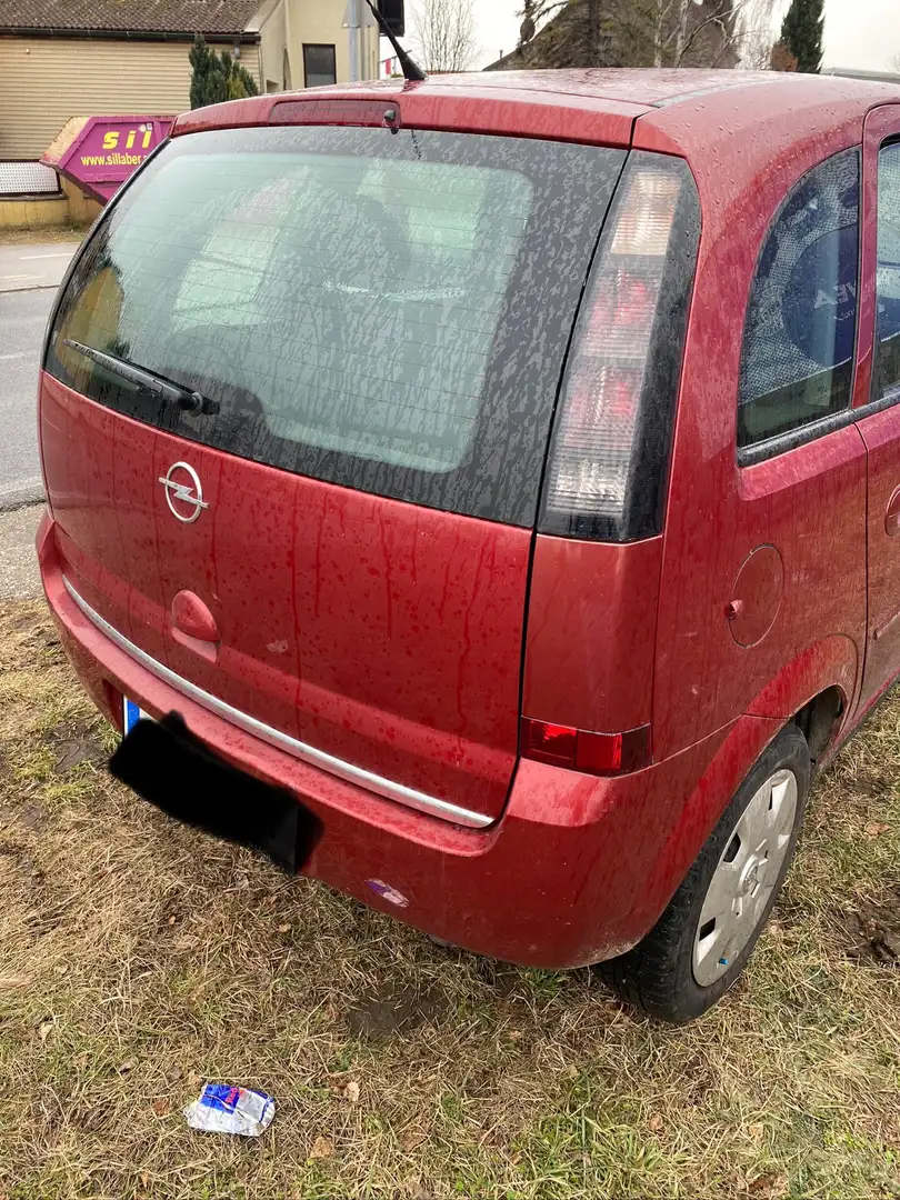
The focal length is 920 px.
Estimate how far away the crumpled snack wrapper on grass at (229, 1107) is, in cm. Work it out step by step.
Opposite edges: (187, 1107), (273, 1117)
Physical span ~ 17.6 cm
Span in pixels = sqrt((273 - 187)**2 + (1117 - 1107)**2) = 87 px
Distance from the camera = focal length * physical span / span in pixels = 920 * 17.6 / 87 = 186.1 cm
